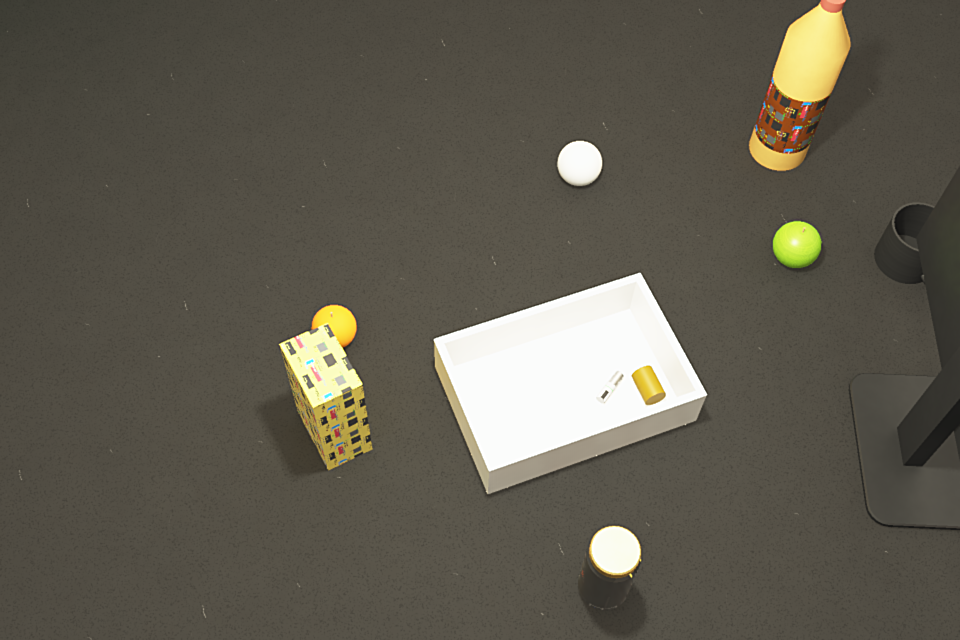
the box at (327, 395) compared to the surface at (550, 25), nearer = The box at (327, 395).
camera depth of the cylinder at (648, 385) = 4.9 ft.
the jar at (609, 568) depth value = 4.1 ft.
